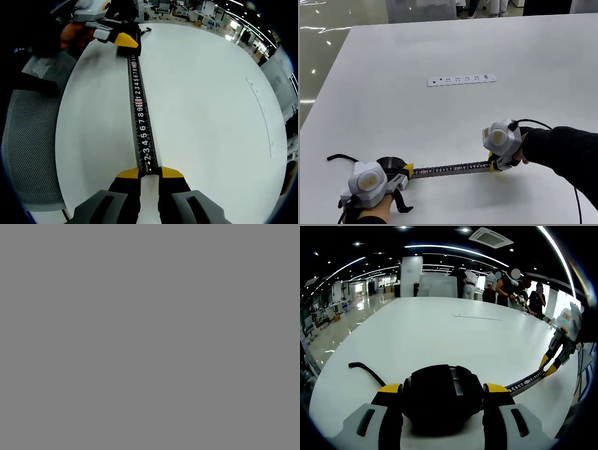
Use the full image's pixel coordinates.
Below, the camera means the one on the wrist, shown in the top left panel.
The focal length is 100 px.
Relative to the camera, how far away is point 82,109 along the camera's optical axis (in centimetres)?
15.3

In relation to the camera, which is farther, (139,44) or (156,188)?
(139,44)

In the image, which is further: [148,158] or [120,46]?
[120,46]

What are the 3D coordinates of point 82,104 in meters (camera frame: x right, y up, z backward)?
(-0.132, 0.027, -0.156)

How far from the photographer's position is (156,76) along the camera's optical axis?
170 millimetres

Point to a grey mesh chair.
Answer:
(28, 139)

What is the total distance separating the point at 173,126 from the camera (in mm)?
140

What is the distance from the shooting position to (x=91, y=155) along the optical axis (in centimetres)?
12.7

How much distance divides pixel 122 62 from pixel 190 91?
15.4 cm

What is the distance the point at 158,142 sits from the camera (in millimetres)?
134

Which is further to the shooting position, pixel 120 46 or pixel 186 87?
pixel 120 46

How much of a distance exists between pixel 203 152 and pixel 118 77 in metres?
0.197

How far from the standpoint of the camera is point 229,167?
0.377 feet

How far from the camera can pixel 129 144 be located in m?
0.133

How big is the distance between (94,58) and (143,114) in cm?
22.4

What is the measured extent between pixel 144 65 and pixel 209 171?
225mm

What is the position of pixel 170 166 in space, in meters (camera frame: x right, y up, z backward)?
(0.027, -0.067, -0.123)

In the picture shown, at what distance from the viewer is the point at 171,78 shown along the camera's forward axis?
6.61 inches
